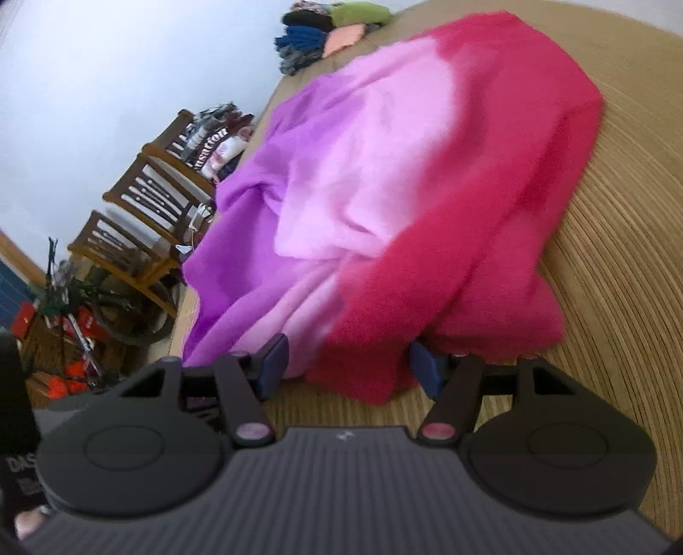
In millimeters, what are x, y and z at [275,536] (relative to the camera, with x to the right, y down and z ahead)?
(-11, 37, 36)

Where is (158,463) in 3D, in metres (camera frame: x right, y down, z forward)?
(-0.036, 0.033, 0.046)

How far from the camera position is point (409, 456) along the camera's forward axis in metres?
0.05

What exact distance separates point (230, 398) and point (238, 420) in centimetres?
1.1

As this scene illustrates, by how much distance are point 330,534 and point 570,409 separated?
61 mm

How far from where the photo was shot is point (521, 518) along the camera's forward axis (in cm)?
3.6

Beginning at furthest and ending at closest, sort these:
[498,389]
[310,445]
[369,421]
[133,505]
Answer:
[369,421] > [498,389] > [310,445] > [133,505]

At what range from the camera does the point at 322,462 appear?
0.175 ft

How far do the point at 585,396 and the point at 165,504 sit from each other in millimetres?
96

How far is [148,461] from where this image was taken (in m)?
0.05

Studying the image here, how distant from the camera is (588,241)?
168 mm

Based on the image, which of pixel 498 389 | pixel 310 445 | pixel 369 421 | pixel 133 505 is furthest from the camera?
pixel 369 421

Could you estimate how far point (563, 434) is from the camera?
5.2 centimetres

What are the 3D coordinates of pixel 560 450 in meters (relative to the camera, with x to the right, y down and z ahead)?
(0.044, 0.033, 0.048)

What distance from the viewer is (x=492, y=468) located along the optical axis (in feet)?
0.16

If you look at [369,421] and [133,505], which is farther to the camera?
[369,421]

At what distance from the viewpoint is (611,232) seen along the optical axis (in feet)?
0.52

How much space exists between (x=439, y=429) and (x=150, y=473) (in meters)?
0.06

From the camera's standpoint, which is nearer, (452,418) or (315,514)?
(315,514)

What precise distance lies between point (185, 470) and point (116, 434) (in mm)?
21

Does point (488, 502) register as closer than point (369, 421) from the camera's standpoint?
Yes

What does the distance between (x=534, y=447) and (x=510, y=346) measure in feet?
0.38

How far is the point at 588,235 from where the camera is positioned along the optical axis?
170 mm
